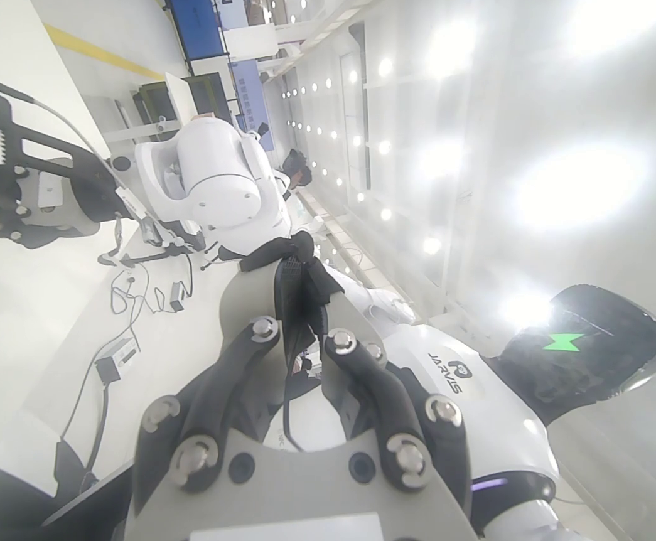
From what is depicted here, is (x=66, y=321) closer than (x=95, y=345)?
Yes

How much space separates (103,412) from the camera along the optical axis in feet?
4.22

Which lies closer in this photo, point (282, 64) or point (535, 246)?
point (535, 246)

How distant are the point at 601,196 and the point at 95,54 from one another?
500.9cm

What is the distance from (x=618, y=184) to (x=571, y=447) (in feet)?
10.36

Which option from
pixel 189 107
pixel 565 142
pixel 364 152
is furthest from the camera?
pixel 364 152

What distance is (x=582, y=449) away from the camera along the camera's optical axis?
3.65 meters

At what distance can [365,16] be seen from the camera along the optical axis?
5.29 meters

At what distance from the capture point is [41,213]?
0.24m

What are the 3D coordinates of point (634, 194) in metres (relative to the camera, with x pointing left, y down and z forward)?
(-3.034, -0.764, 3.019)

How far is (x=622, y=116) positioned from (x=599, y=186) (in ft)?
2.16

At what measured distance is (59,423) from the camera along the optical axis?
41.68 inches

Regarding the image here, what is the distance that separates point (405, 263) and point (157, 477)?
605.3 centimetres

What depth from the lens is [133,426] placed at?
1.45 metres

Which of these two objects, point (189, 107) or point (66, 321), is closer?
point (66, 321)

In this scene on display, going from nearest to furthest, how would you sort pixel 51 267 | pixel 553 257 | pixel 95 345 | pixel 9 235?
pixel 9 235, pixel 51 267, pixel 95 345, pixel 553 257

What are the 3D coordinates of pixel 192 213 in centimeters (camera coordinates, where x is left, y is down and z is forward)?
(14.0, -5.8, 27.6)

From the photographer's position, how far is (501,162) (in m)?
3.93

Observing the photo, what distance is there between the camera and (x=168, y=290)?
2.33 meters

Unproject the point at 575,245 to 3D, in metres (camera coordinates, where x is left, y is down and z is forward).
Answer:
(-2.866, -0.293, 3.494)

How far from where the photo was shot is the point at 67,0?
6.322 ft

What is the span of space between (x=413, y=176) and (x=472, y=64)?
171.4 centimetres

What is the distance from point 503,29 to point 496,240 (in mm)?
2612
